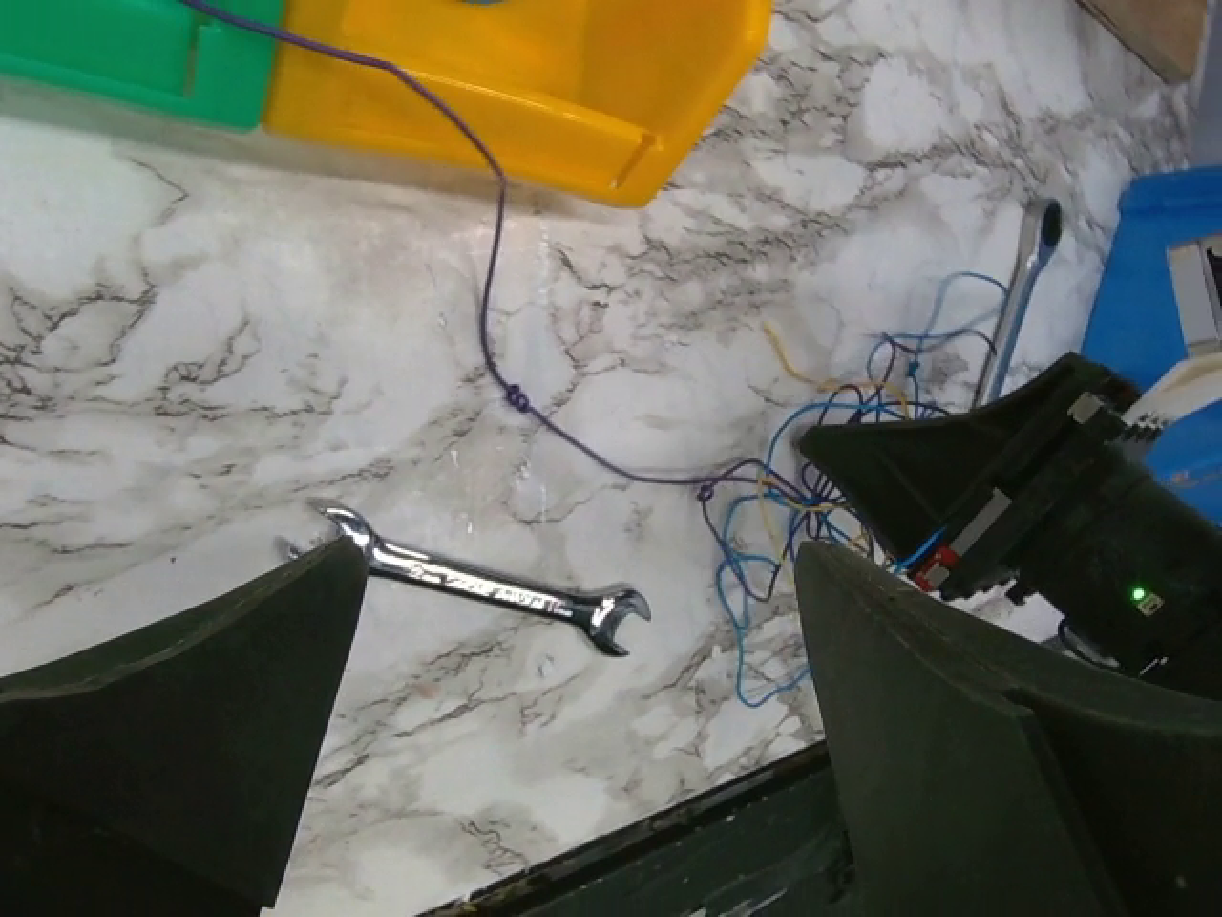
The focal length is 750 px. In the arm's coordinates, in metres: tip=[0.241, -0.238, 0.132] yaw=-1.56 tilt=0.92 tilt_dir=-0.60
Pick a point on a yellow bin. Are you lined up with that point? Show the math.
Yellow bin: pixel (592, 119)
Going straight down, the gripper lands at: (379, 478)
Error right in the picture ≈ 0.051 m
Error up in the picture ≈ 0.107 m
Picture right, in the arm's axes = (cos(yaw), sin(yaw)) = (cos(-1.56), sin(-1.56)) = (0.011, -1.000)
Picture up, in the arm's axes = (-sin(yaw), cos(yaw)) = (1.000, 0.011)
Move = error right · picture right + error up · picture up = 0.051 · (0.011, -1.000) + 0.107 · (1.000, 0.011) = (0.108, -0.050) m
Goal = tip + move = (0.241, -0.238) + (0.108, -0.050) = (0.349, -0.288) m
Length of the move = √(0.108² + (-0.050)²) = 0.119 m
Lined up (within 0.02 m)? 0.119 ≥ 0.02, so no
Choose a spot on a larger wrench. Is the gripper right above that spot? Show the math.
Larger wrench: pixel (596, 612)
Going straight down, the gripper lands at: (379, 478)
Error right in the picture ≈ 0.083 m
Error up in the picture ≈ -0.064 m
Picture right, in the arm's axes = (cos(yaw), sin(yaw)) = (cos(-1.56), sin(-1.56)) = (0.011, -1.000)
Picture up, in the arm's axes = (-sin(yaw), cos(yaw)) = (1.000, 0.011)
Move = error right · picture right + error up · picture up = 0.083 · (0.011, -1.000) + (-0.064) · (1.000, 0.011) = (-0.063, -0.084) m
Goal = tip + move = (0.241, -0.238) + (-0.063, -0.084) = (0.178, -0.322) m
Length of the move = √((-0.063)² + (-0.084)²) = 0.105 m
Lined up (within 0.02 m)? 0.105 ≥ 0.02, so no
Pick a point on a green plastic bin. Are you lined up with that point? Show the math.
Green plastic bin: pixel (159, 56)
Going straight down, the gripper lands at: (379, 478)
Error right in the picture ≈ -0.057 m
Error up in the picture ≈ 0.105 m
Picture right, in the arm's axes = (cos(yaw), sin(yaw)) = (cos(-1.56), sin(-1.56)) = (0.011, -1.000)
Picture up, in the arm's axes = (-sin(yaw), cos(yaw)) = (1.000, 0.011)
Move = error right · picture right + error up · picture up = -0.057 · (0.011, -1.000) + 0.105 · (1.000, 0.011) = (0.104, 0.058) m
Goal = tip + move = (0.241, -0.238) + (0.104, 0.058) = (0.345, -0.180) m
Length of the move = √(0.104² + 0.058²) = 0.119 m
Lined up (within 0.02 m)? 0.119 ≥ 0.02, so no
